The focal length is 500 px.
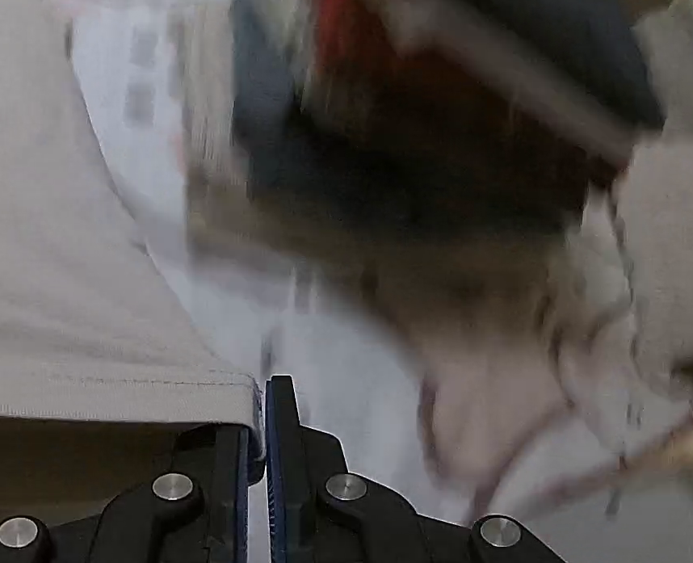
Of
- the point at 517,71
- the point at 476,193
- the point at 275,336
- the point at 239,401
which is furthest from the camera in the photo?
the point at 476,193

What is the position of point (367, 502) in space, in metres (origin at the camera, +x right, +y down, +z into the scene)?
(0.005, 0.037, 0.078)

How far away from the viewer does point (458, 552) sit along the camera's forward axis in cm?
7.2

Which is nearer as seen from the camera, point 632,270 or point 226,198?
point 226,198

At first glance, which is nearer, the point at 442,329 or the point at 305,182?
the point at 305,182

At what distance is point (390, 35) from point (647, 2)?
1.435 meters

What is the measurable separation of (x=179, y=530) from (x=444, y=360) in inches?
10.90

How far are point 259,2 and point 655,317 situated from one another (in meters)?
0.552

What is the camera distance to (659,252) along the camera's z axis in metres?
0.565

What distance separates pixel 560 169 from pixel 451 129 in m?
0.100

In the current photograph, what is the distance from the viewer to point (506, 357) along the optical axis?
364mm

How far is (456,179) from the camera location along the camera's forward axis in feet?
1.026

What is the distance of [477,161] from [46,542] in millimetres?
289

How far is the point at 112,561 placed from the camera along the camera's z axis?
0.057 metres

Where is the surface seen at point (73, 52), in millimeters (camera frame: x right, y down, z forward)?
(-216, -189, 330)

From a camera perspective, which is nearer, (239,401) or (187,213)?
(239,401)

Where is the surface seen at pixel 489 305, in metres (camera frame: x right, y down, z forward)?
(0.117, 0.020, 0.394)

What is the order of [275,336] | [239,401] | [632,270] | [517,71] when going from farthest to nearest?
[632,270] > [275,336] > [517,71] > [239,401]

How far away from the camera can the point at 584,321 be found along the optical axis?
460 mm

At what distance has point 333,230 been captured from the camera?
1.078 ft

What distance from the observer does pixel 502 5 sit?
208 mm

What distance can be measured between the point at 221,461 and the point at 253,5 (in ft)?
1.154

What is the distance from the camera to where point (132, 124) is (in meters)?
0.321
